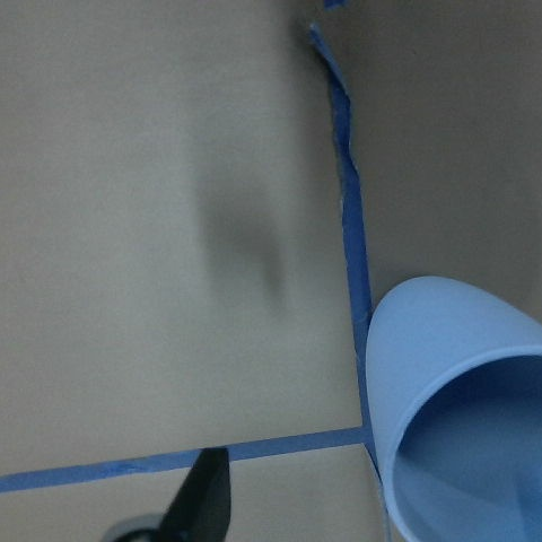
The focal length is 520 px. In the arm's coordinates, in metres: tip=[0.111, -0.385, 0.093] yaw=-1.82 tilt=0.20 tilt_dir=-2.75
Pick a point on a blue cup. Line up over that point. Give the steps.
Blue cup: pixel (444, 445)
Where the gripper would land: (385, 460)
Error right in the picture ≈ 0.035 m
Error up in the picture ≈ -0.033 m, ignoring height (the point only appears above the landing spot because of the viewpoint)
Picture right, in the arm's axes = (cos(yaw), sin(yaw)) = (cos(-1.82), sin(-1.82)) = (-0.247, -0.969)
Picture up, in the arm's axes = (-sin(yaw), cos(yaw)) = (0.969, -0.247)
Move = error right · picture right + error up · picture up = 0.035 · (-0.247, -0.969) + (-0.033) · (0.969, -0.247) = (-0.041, -0.026) m
New position = tip + move = (0.111, -0.385) + (-0.041, -0.026) = (0.070, -0.411) m
Length of the move = √((-0.041)² + (-0.026)²) = 0.049 m
Lined up before the move (within 0.02 m)? 0.049 ≥ 0.02, so no
